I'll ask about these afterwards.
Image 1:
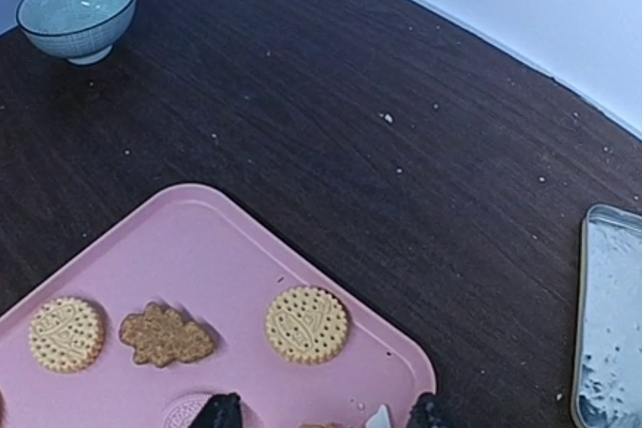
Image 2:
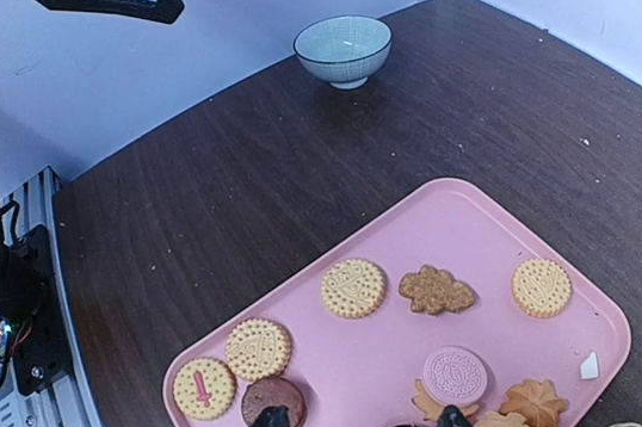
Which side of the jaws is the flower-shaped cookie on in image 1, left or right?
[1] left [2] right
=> [1]
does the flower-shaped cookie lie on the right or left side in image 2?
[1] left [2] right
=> [2]
